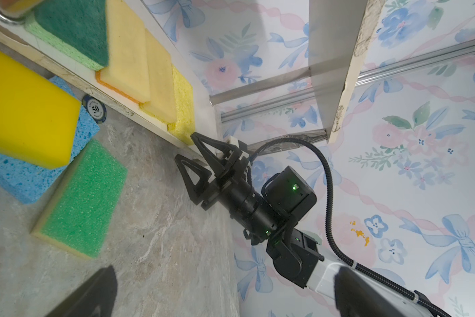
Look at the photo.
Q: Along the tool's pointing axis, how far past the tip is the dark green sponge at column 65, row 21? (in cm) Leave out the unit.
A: 16.9
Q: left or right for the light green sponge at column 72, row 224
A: left
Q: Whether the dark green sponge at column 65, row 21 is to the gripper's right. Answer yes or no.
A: no
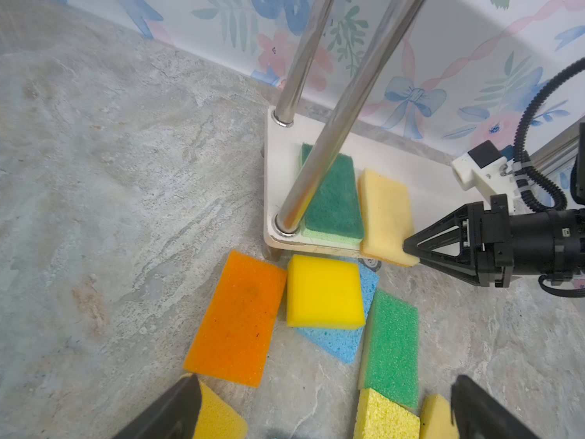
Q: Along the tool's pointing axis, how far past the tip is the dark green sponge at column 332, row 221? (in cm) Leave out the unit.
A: 19.8
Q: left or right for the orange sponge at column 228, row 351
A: left
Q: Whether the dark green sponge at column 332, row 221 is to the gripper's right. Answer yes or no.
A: yes
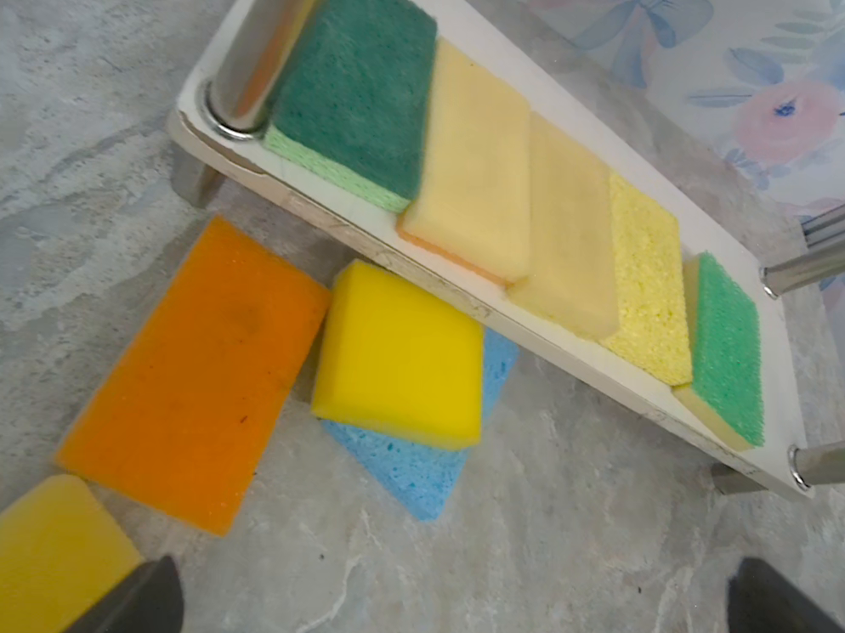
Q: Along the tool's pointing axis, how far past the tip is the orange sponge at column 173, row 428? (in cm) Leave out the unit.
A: 11.7
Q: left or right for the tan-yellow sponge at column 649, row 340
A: right
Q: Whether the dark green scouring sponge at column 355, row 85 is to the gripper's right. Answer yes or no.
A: no
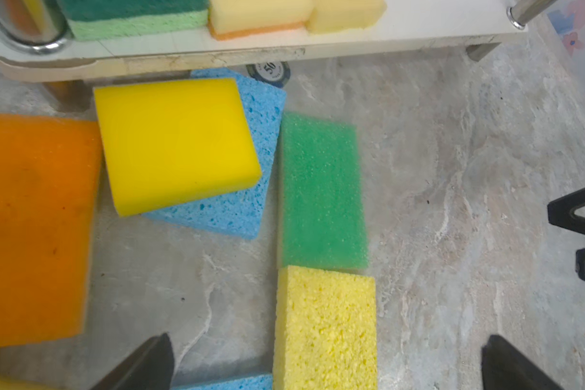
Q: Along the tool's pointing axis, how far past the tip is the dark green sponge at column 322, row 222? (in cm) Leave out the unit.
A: 14.0
